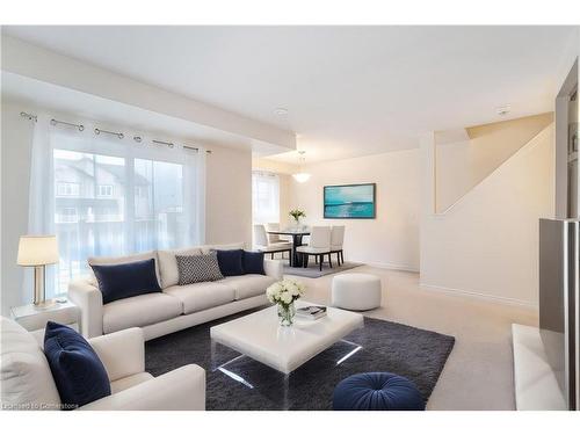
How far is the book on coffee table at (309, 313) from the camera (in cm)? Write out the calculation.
Endpoints: (296, 312), (326, 313)
True span ~ 25.8 cm
Apparent span = sqrt((326 - 296)**2 + (313 - 312)**2) = 30 px
Focal length ~ 300 px
Distance = focal length * true span / apparent span = 300 * 25.8 / 30 = 258.0 cm
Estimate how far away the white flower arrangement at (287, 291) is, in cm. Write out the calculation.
Endpoints: (265, 291), (304, 291)
True span ~ 29.7 cm
Apparent span = 304 - 265 = 39 px
Distance = focal length * true span / apparent span = 300 * 29.7 / 39 = 228.5 cm
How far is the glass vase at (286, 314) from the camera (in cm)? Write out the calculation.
Endpoints: (288, 304), (288, 326)
True span ~ 17.9 cm
Apparent span = 326 - 304 = 22 px
Distance = focal length * true span / apparent span = 300 * 17.9 / 22 = 244.1 cm
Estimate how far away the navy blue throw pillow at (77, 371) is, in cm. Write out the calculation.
Endpoints: (49, 321), (79, 407)
True span ~ 36.2 cm
Apparent span = sqrt((79 - 49)**2 + (407 - 321)**2) = 91 px
Distance = focal length * true span / apparent span = 300 * 36.2 / 91 = 119.3 cm
